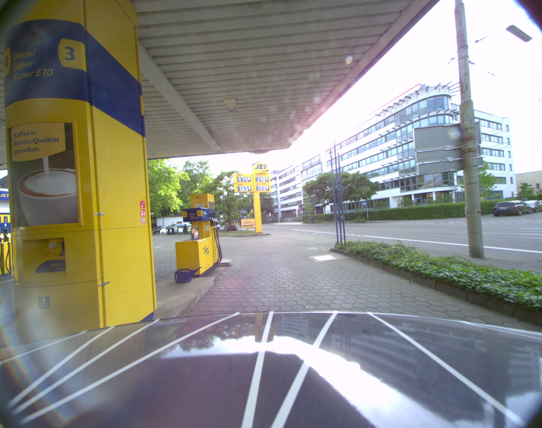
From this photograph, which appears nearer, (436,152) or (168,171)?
(436,152)

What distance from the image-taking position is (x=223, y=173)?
26080 millimetres

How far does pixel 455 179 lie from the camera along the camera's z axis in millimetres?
30672

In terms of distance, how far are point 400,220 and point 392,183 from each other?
1324 centimetres

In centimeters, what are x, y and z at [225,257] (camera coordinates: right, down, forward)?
(-226, 197, 913)

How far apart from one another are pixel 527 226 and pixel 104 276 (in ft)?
74.9

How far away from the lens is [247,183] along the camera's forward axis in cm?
2053

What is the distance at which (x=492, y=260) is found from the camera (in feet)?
20.5

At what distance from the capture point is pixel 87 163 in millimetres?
1956

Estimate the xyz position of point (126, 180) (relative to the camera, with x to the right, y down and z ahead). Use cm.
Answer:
(-188, -47, 245)

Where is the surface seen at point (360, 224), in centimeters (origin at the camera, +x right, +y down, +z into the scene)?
(1213, 119, 2603)

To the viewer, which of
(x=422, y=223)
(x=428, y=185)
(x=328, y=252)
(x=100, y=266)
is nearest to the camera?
(x=100, y=266)

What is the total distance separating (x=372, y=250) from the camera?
238 inches

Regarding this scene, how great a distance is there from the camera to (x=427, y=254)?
7601 millimetres

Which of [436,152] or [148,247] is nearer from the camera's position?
[148,247]

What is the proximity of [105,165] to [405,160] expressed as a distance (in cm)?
4226

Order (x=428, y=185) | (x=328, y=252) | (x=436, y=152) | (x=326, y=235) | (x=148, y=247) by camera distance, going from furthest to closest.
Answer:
(x=428, y=185)
(x=326, y=235)
(x=328, y=252)
(x=436, y=152)
(x=148, y=247)

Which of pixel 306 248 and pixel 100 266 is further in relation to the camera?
pixel 306 248

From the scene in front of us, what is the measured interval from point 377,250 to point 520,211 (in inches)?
1077

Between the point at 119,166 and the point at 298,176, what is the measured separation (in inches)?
2705

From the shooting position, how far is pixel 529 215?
66.7 ft

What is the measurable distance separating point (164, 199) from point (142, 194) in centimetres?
4211

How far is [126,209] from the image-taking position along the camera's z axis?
241 centimetres
